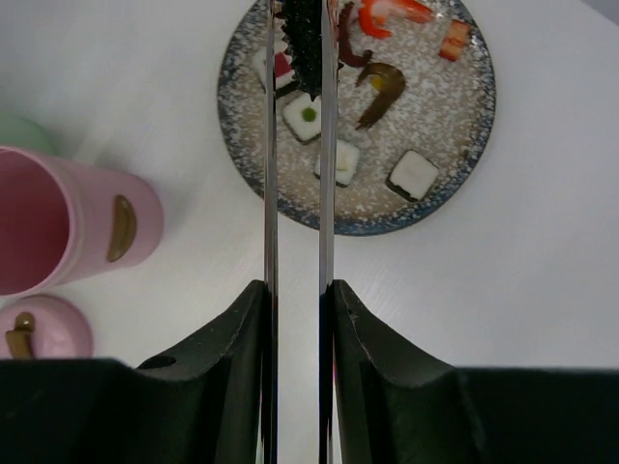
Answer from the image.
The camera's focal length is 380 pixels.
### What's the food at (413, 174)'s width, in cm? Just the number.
3.9

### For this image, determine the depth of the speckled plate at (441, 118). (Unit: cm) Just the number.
38.7

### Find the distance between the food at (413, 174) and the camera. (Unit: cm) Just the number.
36.7

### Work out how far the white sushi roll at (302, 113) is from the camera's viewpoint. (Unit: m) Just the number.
0.367

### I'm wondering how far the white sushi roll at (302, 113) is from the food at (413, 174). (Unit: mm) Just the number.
123

